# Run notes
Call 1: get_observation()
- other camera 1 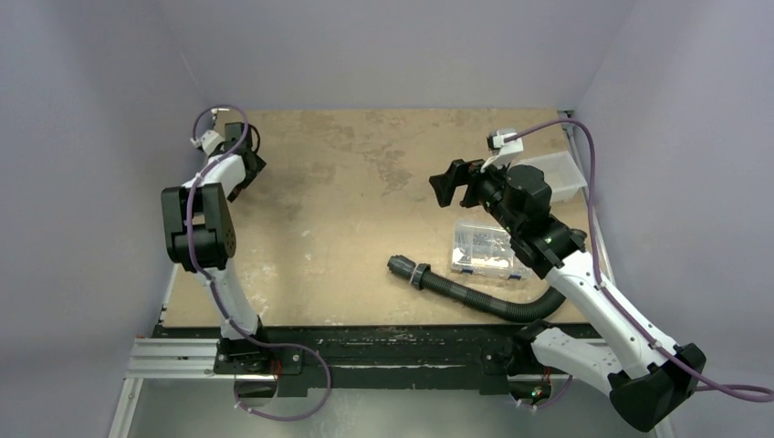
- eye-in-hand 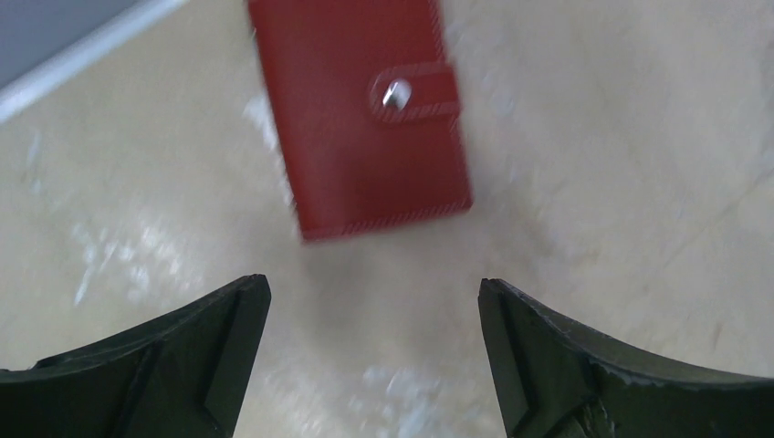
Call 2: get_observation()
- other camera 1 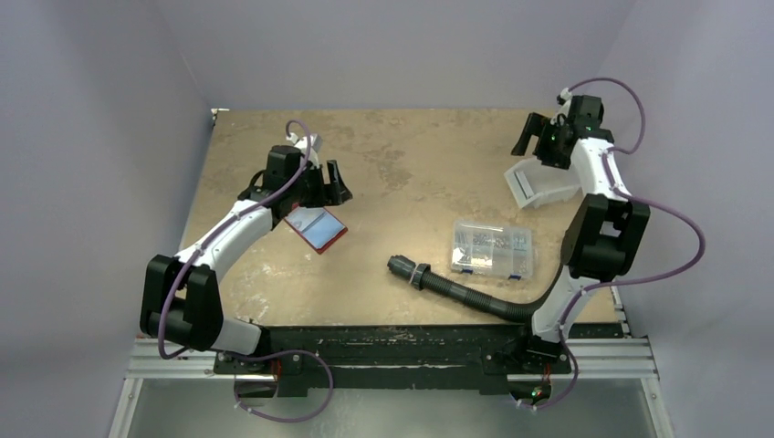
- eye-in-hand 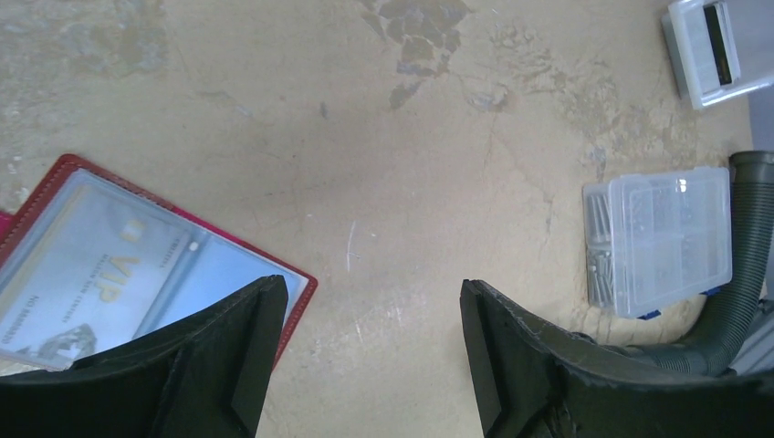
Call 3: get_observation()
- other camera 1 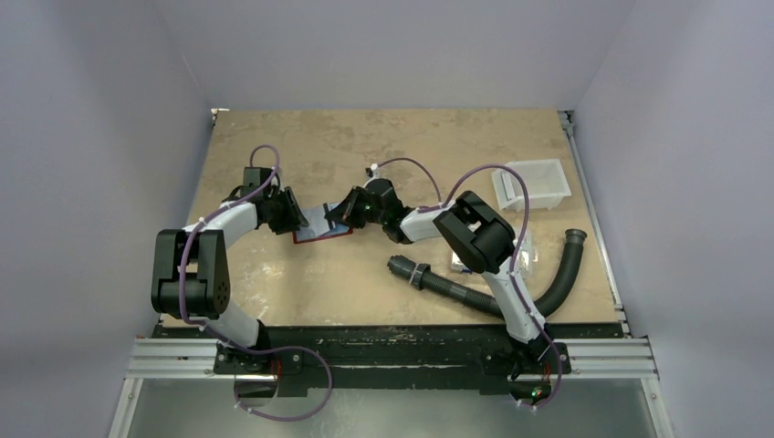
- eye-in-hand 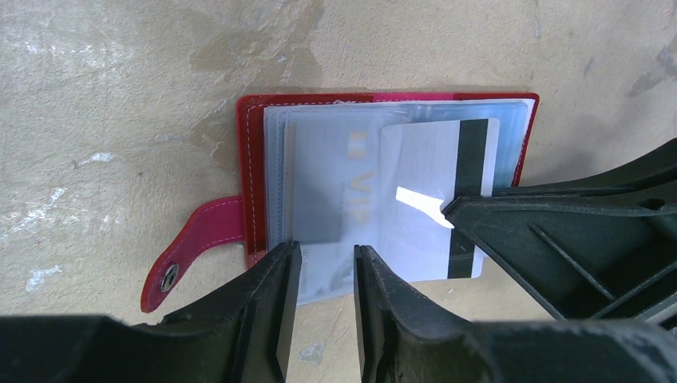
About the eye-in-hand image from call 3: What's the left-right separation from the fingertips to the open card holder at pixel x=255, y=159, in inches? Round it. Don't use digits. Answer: Left by one inch.
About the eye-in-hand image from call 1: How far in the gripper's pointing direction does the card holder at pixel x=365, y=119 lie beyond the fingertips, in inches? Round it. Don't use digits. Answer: Two inches.
